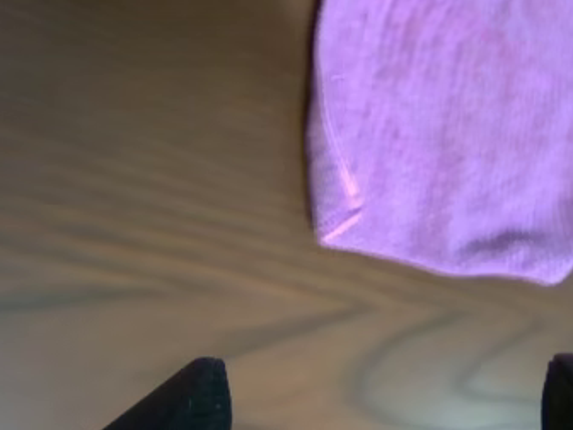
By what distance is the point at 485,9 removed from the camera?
32.2 cm

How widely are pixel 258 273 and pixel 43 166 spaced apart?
99 millimetres

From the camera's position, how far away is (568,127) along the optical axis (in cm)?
38.8

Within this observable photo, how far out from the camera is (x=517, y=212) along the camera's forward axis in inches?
14.08

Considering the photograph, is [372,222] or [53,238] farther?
[372,222]

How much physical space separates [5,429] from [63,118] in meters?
0.109

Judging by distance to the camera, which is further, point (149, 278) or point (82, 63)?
point (149, 278)

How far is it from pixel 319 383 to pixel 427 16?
0.205 m

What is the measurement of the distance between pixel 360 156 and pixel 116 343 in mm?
137

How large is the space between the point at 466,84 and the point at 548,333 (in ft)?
0.713

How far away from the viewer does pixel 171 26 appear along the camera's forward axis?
22.2 cm

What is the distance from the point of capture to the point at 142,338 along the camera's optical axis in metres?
0.233

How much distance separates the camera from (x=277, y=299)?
0.874 feet

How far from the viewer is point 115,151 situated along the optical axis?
0.218 m

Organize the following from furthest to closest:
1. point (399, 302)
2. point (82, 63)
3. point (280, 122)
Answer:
1. point (399, 302)
2. point (280, 122)
3. point (82, 63)

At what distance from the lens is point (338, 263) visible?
28.4 cm

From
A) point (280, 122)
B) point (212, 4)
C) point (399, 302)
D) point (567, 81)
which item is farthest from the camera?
point (567, 81)

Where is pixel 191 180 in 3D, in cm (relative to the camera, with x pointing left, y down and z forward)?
(3.7, -1.5, 23.6)

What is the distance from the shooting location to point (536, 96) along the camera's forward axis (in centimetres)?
36.4

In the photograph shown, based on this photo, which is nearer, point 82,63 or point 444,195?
point 82,63

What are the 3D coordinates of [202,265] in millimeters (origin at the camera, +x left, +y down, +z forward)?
(34, 21, 243)

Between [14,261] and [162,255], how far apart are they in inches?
2.01

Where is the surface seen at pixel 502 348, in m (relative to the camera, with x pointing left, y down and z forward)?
(-0.153, 0.095, 0.378)
